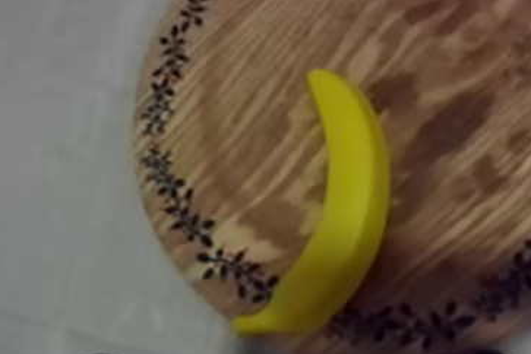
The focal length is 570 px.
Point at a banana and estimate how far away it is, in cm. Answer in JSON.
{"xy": [318, 285], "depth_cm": 26.3}
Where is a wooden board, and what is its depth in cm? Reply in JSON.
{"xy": [496, 63], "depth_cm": 28.7}
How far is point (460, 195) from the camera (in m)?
0.284
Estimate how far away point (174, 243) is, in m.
0.320
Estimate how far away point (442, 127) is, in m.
0.291
